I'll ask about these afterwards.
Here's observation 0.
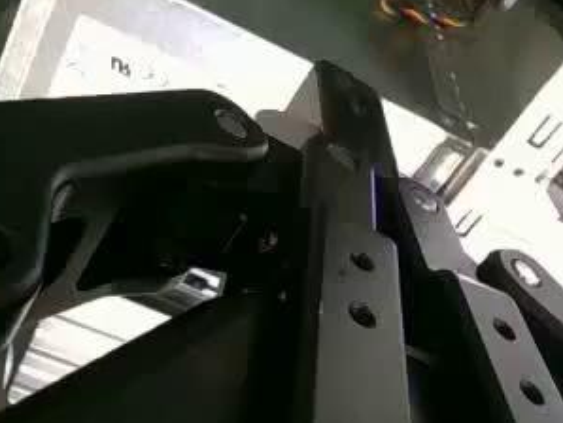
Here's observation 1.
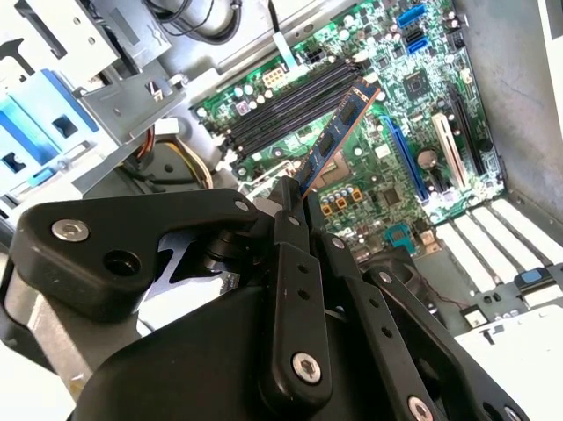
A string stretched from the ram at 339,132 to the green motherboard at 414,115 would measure 228 millimeters.
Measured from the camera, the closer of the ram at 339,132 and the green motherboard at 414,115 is the ram.
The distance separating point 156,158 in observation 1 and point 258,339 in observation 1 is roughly 337 millimeters.
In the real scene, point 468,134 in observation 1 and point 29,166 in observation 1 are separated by 363 millimeters, point to point.
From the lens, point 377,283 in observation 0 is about 90 millimeters away.
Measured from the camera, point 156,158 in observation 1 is 373 millimeters away.
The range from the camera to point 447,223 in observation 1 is 393 millimeters.
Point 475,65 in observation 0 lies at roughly 264 millimeters from the camera.
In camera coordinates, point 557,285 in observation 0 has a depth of 115 millimeters.
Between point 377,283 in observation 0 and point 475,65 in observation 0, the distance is 194 millimeters.
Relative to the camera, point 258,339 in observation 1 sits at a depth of 73 millimeters.
